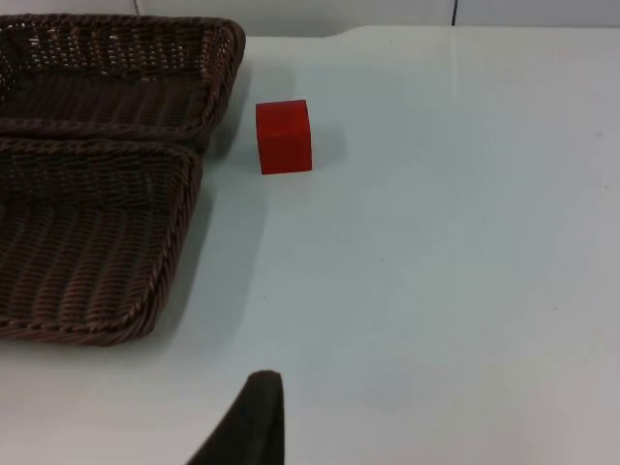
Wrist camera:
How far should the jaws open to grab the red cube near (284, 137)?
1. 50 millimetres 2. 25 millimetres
1
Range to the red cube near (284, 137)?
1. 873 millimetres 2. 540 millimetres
2
